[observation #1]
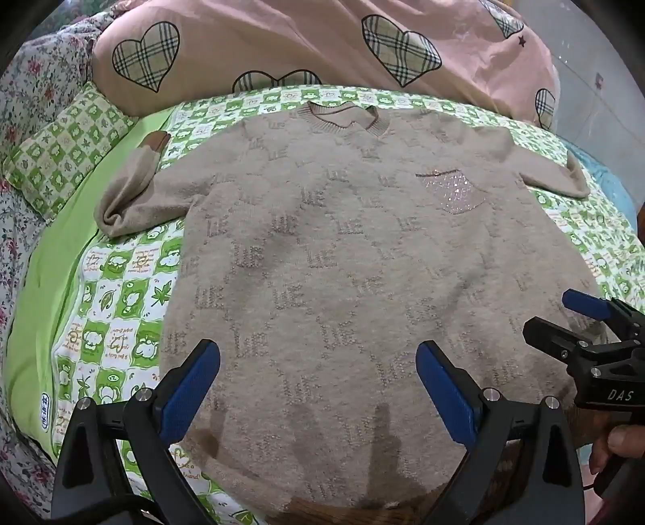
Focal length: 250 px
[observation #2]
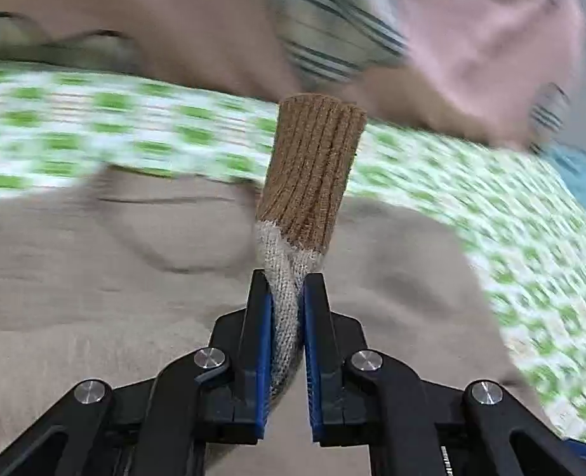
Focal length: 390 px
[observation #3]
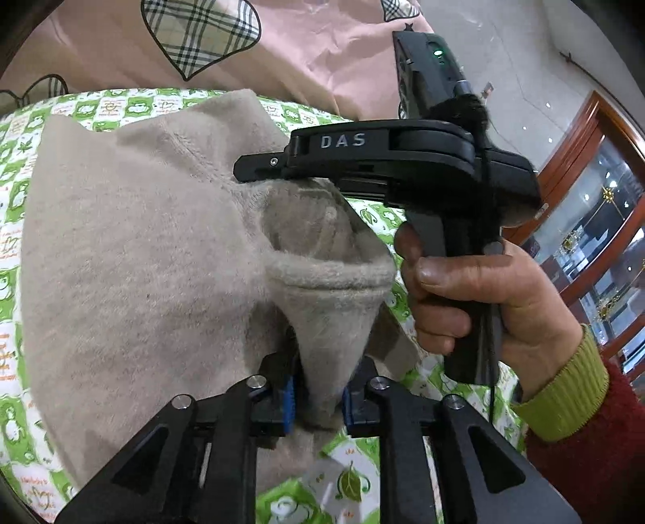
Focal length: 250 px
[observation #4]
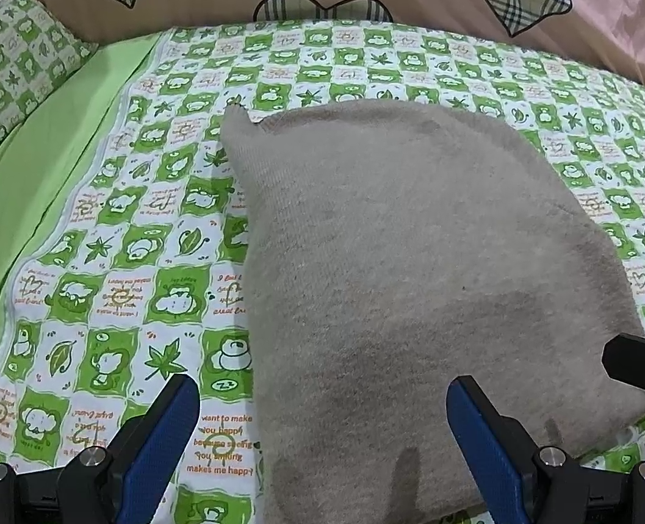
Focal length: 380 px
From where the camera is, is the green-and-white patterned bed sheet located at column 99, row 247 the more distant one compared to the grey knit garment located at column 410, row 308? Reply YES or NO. YES
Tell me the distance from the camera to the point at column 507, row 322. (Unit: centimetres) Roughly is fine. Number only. 16
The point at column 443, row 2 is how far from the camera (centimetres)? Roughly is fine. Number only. 45
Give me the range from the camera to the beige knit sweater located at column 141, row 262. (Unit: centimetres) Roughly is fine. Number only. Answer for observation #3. 10
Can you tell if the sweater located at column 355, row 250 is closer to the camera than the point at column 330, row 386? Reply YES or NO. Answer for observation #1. NO
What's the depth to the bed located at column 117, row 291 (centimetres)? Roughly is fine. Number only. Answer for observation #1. 20
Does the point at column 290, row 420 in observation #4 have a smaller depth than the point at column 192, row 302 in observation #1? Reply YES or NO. YES
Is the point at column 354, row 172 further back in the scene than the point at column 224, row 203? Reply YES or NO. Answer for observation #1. YES
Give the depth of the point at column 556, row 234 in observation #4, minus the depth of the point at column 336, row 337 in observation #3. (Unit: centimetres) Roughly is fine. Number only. 11
